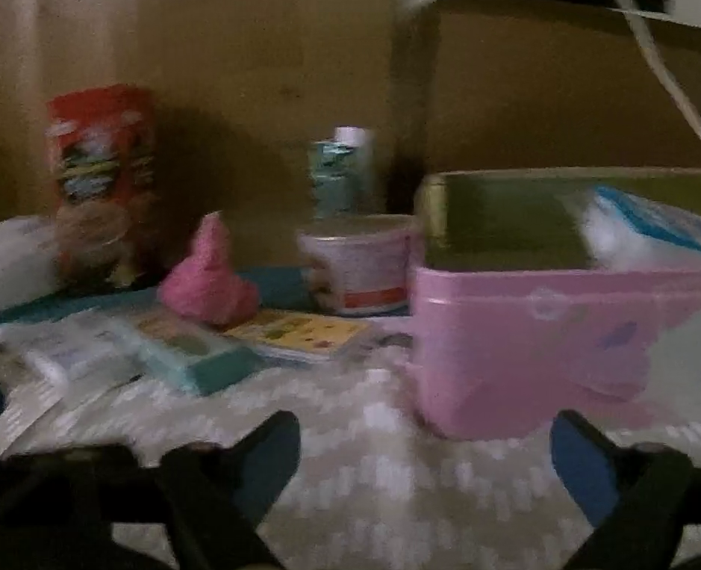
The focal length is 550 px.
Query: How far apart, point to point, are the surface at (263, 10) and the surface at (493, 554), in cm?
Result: roughly 51 cm
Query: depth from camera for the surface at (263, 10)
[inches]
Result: roughly 20 in
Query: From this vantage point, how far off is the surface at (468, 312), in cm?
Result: roughly 19 cm
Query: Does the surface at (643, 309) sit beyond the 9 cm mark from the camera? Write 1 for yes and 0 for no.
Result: 1
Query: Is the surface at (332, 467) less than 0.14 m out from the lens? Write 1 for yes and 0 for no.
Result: 0
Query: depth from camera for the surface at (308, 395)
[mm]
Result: roughly 251 mm
